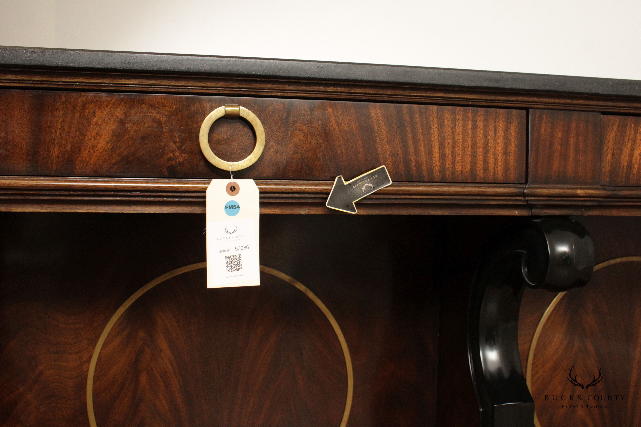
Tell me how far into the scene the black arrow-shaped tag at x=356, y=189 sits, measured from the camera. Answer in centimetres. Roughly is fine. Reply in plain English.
Seen from the camera, the black arrow-shaped tag at x=356, y=189 lies at a depth of 63cm.

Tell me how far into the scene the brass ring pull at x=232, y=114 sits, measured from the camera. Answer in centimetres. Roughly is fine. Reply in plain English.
Seen from the camera, the brass ring pull at x=232, y=114 lies at a depth of 61cm.

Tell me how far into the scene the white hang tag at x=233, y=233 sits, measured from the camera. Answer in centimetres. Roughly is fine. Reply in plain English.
Seen from the camera, the white hang tag at x=233, y=233 lies at a depth of 62cm.

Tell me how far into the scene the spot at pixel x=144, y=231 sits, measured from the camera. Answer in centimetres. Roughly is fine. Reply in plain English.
Seen from the camera, the spot at pixel x=144, y=231 lies at a depth of 91cm.

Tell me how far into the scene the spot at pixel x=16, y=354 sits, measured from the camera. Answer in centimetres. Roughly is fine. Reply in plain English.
Seen from the camera, the spot at pixel x=16, y=354 lies at a depth of 87cm.

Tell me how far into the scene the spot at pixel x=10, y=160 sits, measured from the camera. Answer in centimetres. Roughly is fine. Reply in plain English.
Seen from the camera, the spot at pixel x=10, y=160 lies at a depth of 58cm.

